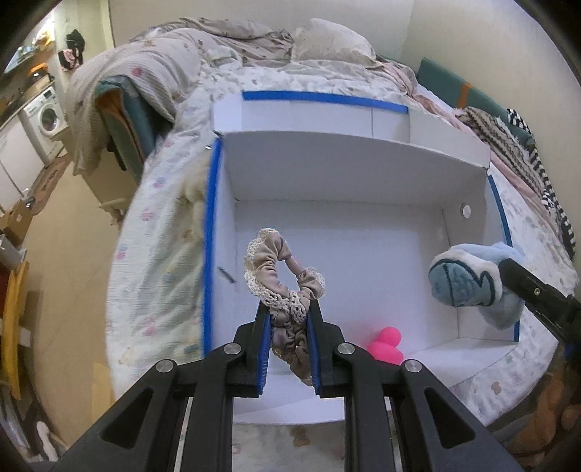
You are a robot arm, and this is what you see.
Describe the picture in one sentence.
Black grippers reach toward a large white open container with blue edges on a patterned cover, with soft-looking patterned and pale grey items near them and a pink object inside the container.
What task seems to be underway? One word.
Tidying
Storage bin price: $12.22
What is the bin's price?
The storage bin costs $12.22.
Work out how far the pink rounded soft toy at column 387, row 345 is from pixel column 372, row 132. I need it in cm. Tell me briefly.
Roughly 37.2 centimetres in a straight line.
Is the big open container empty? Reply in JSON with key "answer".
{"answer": "no"}
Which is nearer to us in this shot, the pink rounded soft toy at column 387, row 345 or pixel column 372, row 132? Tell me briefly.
It looks like the pink rounded soft toy at column 387, row 345 is nearer.
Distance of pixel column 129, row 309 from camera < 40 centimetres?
yes
